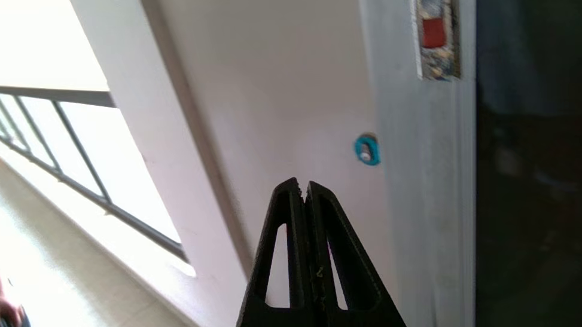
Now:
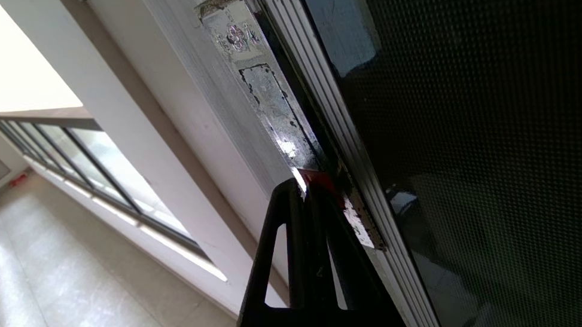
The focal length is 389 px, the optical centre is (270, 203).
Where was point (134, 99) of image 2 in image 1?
[166, 72]
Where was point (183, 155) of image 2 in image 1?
[196, 133]
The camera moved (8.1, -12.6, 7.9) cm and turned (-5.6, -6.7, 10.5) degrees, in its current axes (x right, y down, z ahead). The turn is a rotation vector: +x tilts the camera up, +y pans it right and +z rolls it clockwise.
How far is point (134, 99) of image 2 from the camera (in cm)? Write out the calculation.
In image 1: (166, 72)
Lens distortion: small
Without the rotation = (166, 72) rotated by (5.6, 6.7, -10.5) degrees = (185, 50)
Parallax in x = 185 − 134 = 51 px
Pixels from centre = 185 − 270 = -85 px
Depth = (focal length × move right − pixels from centre × move ahead) ÷ parallax = (389 × 8.1 − (-85) × 7.9) ÷ 51 = (3150.9 − (-671.5)) ÷ 51 = 3822.4 ÷ 51 = 74.9 cm
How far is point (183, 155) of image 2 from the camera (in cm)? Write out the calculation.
In image 1: (196, 133)
Lens distortion: small
Without the rotation = (196, 133) rotated by (5.6, 6.7, -10.5) degrees = (226, 105)
Parallax in y = 105 − 155 = -50 px
Pixels from centre = 105 − 203 = -98 px
Depth = (focal length × move down − pixels from centre × move ahead) ÷ parallax = (389 × (-12.6) − (-98) × 7.9) ÷ (-50) = (-4901.4 − (-774.2)) ÷ (-50) = -4127.2 ÷ (-50) = 82.5 cm
